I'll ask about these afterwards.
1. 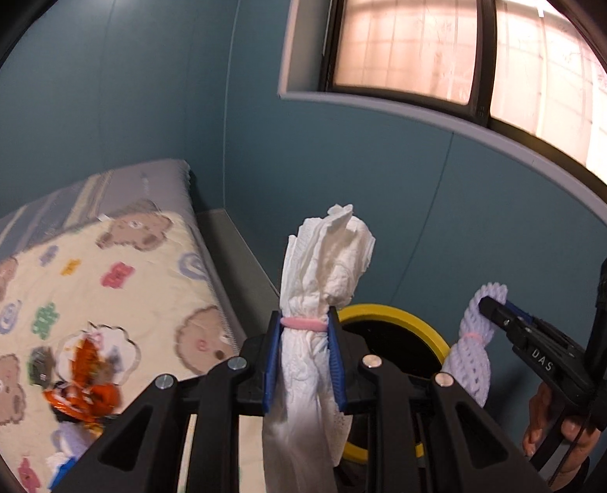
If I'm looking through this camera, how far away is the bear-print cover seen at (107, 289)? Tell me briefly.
36.4 centimeters from the camera.
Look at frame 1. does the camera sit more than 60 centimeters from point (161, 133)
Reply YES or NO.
YES
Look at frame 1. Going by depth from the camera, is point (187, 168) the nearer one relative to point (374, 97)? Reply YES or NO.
NO
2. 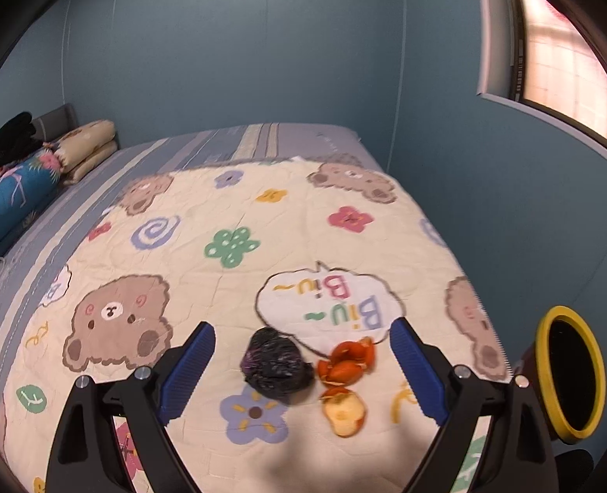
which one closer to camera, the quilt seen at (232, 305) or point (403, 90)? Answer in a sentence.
The quilt seen at (232, 305) is nearer.
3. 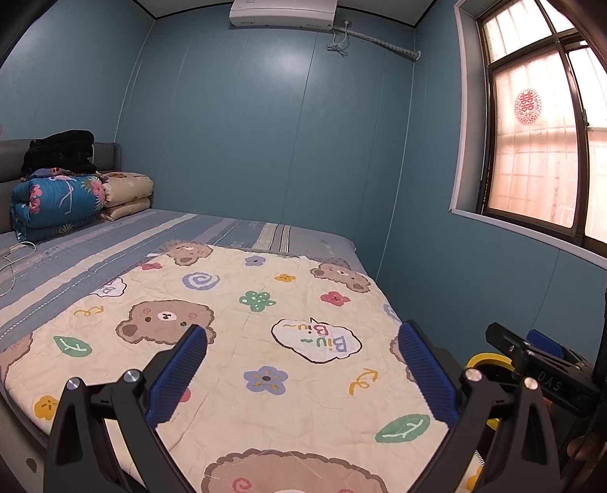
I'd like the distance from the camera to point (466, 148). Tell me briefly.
92.1 centimeters from the camera.
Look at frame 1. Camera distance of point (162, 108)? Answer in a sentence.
I'd say 112.3 centimeters.
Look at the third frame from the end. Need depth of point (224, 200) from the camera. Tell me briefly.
Somewhere near 170.5 centimeters.
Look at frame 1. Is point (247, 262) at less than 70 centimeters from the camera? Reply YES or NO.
NO
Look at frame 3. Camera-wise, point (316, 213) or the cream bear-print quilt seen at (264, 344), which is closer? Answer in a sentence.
The cream bear-print quilt seen at (264, 344) is in front.
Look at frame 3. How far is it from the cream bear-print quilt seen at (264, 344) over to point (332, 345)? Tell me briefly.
Close to 14.7 centimeters.
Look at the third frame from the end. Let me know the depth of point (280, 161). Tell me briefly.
About 85.7 centimeters.
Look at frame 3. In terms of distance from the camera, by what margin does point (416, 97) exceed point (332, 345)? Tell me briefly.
Approximately 100.5 centimeters.
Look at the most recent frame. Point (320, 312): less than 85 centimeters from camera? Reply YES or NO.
YES
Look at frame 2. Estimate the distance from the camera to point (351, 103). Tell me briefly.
Estimated at 132.6 centimeters.
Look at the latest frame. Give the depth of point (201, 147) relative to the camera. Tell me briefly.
Roughly 173.7 centimeters from the viewpoint.
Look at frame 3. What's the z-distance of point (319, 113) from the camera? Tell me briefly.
About 165.6 centimeters from the camera.
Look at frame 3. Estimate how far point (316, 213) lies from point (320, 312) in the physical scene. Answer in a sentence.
I'd say 131.9 centimeters.
